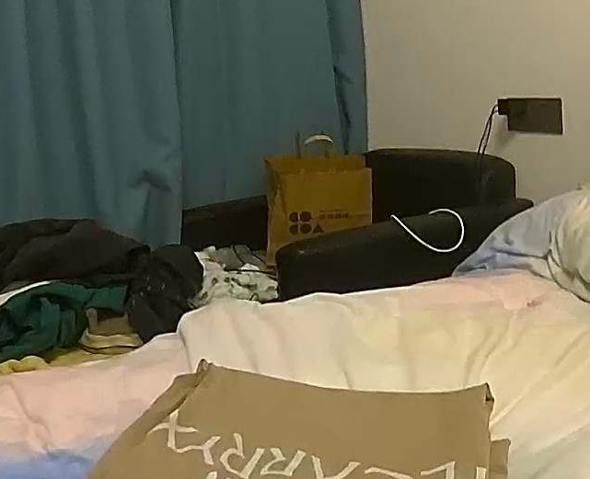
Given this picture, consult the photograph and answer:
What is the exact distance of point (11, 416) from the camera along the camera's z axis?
0.605 meters

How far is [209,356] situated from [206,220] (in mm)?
1086

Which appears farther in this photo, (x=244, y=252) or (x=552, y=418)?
(x=244, y=252)

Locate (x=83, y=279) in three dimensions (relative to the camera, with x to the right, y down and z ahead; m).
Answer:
(-0.399, 0.070, 1.254)

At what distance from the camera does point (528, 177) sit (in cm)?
166.9

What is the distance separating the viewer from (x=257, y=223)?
1.827m

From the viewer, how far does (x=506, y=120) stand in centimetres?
167.9

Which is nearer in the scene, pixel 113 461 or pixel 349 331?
pixel 113 461

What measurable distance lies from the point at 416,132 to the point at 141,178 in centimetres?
76.0

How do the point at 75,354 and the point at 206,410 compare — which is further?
the point at 75,354

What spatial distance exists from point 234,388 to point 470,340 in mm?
298

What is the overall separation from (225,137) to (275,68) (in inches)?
9.56

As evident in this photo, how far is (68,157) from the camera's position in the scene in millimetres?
1620

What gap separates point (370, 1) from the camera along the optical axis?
75.34 inches

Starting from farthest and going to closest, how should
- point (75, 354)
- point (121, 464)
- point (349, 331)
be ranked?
point (75, 354) → point (349, 331) → point (121, 464)

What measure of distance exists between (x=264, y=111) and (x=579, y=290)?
3.735 feet

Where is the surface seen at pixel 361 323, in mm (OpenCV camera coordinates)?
(74, 92, 754)

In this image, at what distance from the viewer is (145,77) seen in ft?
5.437

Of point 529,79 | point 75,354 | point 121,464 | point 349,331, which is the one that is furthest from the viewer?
point 529,79

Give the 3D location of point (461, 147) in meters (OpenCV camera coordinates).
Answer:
(0.442, -0.253, 1.784)

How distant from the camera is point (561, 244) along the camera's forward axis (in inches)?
37.36

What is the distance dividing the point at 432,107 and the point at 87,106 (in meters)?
0.901

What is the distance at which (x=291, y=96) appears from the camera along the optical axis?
1869mm
